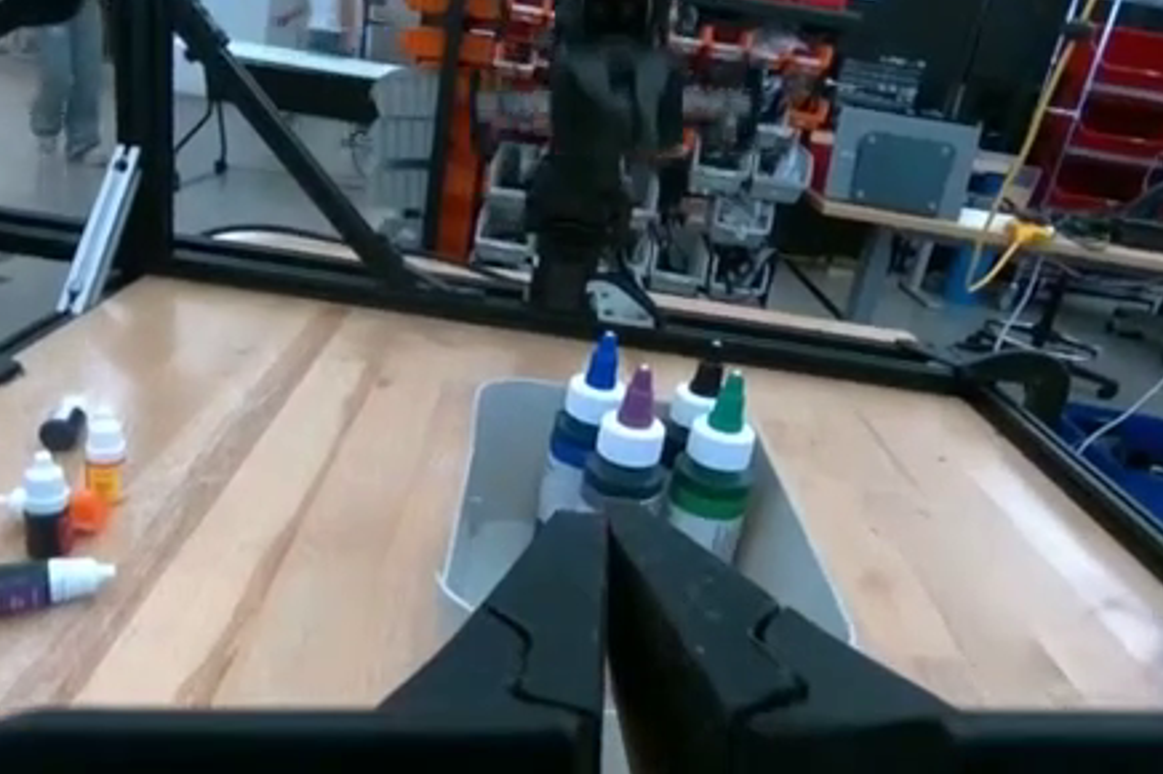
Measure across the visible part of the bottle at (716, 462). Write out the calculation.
True size: about 2.8 cm
Edge pixels: (683, 454), (747, 470)
Apparent size = sqrt((747 - 683)^2 + (470 - 454)^2) = 66 px
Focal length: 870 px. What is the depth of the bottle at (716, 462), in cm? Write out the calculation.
Depth = focal length * true size / apparent size = 870 * 2.8 / 66 = 36.9 cm
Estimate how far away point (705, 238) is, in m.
2.251
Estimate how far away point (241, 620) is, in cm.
36.3
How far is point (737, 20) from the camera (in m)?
2.075
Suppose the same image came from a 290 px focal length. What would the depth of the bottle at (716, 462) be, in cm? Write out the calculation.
Depth = focal length * true size / apparent size = 290 * 2.8 / 66 = 12.3 cm
